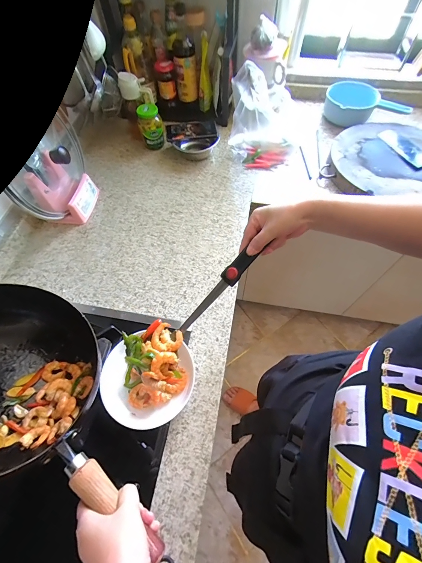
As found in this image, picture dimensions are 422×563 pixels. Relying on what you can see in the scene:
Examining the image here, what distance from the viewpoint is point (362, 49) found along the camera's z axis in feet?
2.74

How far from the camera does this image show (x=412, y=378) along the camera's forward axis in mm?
194

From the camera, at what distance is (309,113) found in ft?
3.09

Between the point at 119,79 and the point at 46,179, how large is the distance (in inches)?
14.71

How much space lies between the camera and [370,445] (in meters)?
0.19

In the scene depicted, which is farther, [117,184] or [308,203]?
[117,184]

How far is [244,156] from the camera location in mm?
813

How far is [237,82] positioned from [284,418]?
2.648ft

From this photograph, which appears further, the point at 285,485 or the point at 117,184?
the point at 117,184

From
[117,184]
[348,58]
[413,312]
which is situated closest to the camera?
[117,184]

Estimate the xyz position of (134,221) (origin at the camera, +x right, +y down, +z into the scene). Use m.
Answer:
(-0.215, -0.167, 0.746)

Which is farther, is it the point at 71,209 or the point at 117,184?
the point at 117,184

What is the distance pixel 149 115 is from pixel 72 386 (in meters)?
0.79

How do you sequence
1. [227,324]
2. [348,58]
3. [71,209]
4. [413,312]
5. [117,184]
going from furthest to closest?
[413,312] → [348,58] → [117,184] → [71,209] → [227,324]

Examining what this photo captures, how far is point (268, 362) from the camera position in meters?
1.36

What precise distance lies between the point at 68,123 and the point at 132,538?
2.857 feet

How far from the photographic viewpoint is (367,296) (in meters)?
1.22

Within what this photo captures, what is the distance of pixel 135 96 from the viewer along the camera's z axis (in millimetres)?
819

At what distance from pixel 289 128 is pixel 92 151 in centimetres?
65.7

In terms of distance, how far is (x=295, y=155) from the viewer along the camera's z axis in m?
0.84

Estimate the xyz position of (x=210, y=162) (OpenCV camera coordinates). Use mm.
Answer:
(-3, -381, 856)

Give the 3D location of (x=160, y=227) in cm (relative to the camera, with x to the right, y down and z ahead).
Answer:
(-13.9, -14.8, 73.0)

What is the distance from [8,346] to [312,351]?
1256 millimetres
